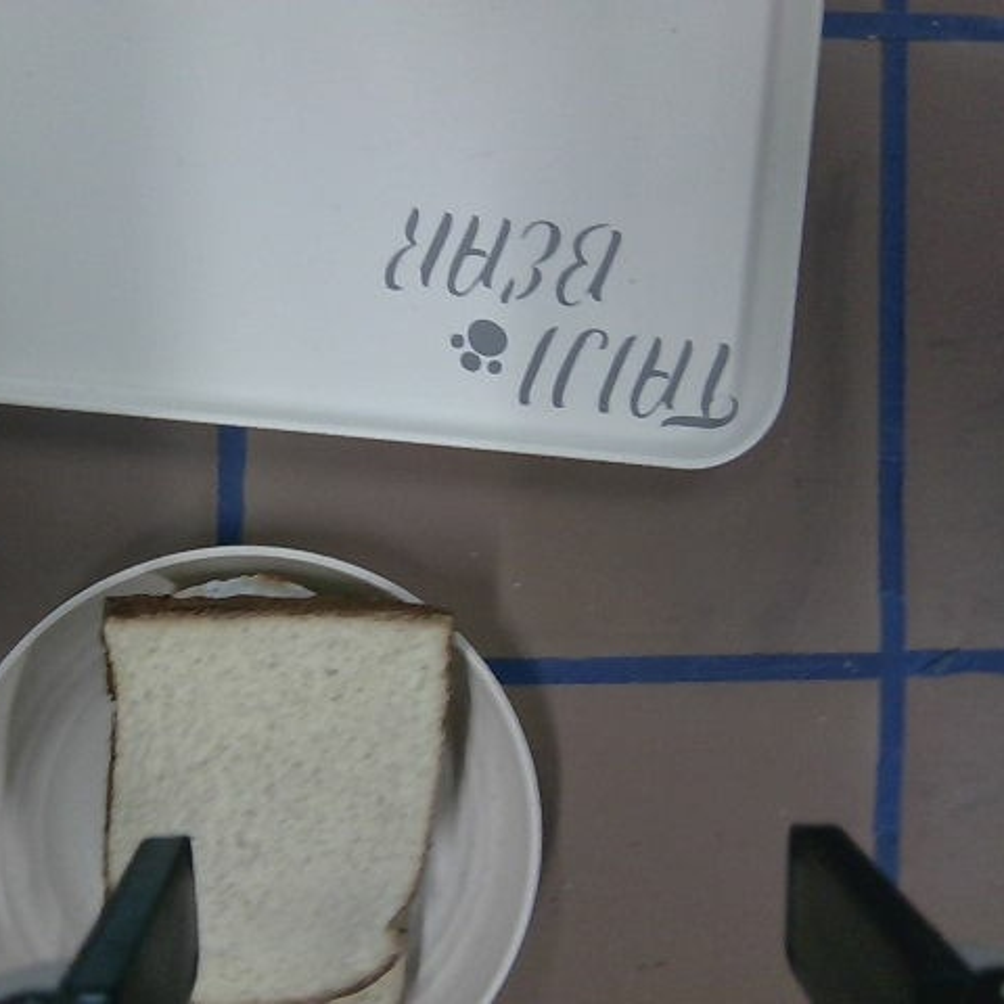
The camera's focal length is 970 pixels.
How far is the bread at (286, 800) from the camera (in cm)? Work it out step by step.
Real size ~ 10.0 cm
Edge pixels: (109, 800), (431, 800)
Apparent size = 431 - 109 = 322 px
Depth = focal length * real size / apparent size = 970 * 10.0 / 322 = 30.1 cm
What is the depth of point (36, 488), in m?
0.345
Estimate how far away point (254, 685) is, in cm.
29.9
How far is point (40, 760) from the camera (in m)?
0.337
